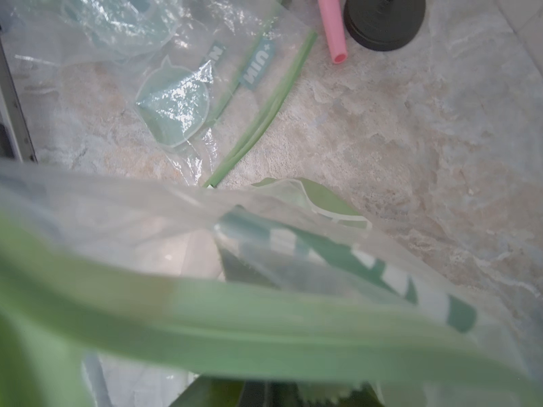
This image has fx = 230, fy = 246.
Is the distance from the camera to the point at (480, 256) smaller than the distance from the camera to the point at (291, 14)?
1: No
2: Yes
2
distance the point at (430, 58) and the point at (480, 256)
1: 31 millimeters
2: 64 millimeters
3: 133 millimeters
4: 276 millimeters
4
Give me the range from the camera to the point at (430, 58).
1: 177 millimeters
2: 342 millimeters
3: 92 millimeters
2
Estimate how far from the lens the point at (402, 109) is.
1: 330 millimeters
2: 473 millimeters
3: 230 millimeters
4: 677 millimeters
1
How far does the point at (129, 128) lie from the point of view of this shot?
1: 616 millimeters
2: 1068 millimeters
3: 355 millimeters
3
Camera-to-point at (392, 160) range?
1: 44 millimeters
2: 164 millimeters
3: 85 millimeters
4: 317 millimeters
4
The point at (90, 190) is how far from the camera?
1: 838 millimeters
2: 536 millimeters
3: 343 millimeters
4: 1310 millimeters
3
